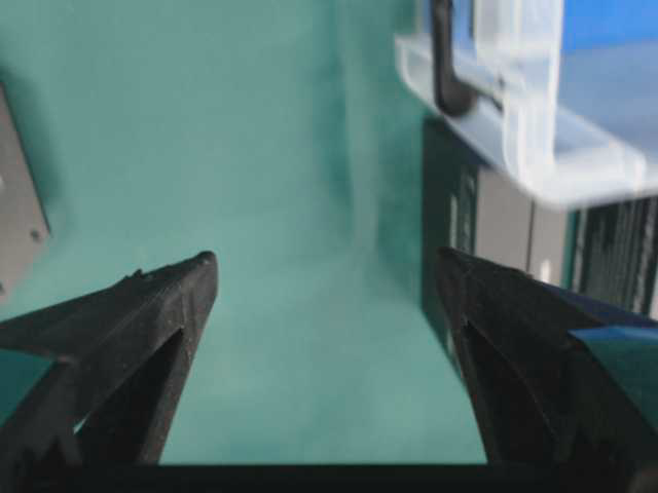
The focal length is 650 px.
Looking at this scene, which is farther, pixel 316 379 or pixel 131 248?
pixel 316 379

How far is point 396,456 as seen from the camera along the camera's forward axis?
1.738ft

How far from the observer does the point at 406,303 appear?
0.465 metres

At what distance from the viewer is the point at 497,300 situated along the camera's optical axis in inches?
4.67

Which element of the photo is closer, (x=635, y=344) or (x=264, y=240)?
(x=635, y=344)

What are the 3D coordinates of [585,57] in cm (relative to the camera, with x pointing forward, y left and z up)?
(37.8, -15.4, 10.7)

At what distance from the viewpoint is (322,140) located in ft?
1.299

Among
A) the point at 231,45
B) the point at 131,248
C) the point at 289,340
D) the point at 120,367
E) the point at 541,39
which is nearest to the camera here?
the point at 120,367

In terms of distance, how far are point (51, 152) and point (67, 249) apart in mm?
61

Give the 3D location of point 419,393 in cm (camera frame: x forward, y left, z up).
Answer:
(50.6, -7.8, -11.7)

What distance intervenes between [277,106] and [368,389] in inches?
9.04

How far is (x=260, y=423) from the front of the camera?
486 mm

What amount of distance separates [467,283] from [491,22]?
0.129m

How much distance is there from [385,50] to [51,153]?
0.198 m

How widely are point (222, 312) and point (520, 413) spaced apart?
0.326m

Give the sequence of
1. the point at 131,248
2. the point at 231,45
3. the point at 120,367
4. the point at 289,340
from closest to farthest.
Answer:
1. the point at 120,367
2. the point at 231,45
3. the point at 131,248
4. the point at 289,340

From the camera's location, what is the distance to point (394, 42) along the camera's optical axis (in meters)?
0.380

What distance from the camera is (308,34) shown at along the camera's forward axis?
0.367 meters

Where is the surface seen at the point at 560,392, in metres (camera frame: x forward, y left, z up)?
(0.090, -0.033, -0.021)

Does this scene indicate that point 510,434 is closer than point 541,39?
Yes

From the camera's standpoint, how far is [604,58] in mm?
375

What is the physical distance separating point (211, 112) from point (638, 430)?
0.321 metres

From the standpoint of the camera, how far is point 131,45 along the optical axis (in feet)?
1.146
